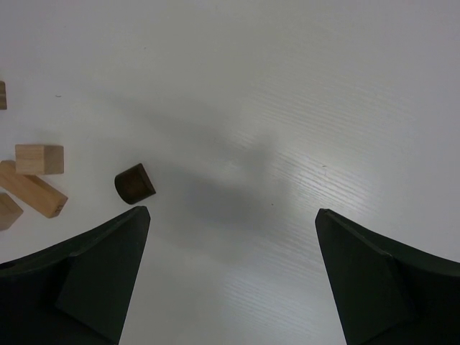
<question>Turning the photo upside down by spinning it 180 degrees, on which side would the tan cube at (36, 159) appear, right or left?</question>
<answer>right</answer>
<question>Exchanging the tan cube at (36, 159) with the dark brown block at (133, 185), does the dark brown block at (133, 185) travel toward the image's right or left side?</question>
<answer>left</answer>
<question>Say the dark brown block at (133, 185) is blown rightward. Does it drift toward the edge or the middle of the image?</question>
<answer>the middle</answer>
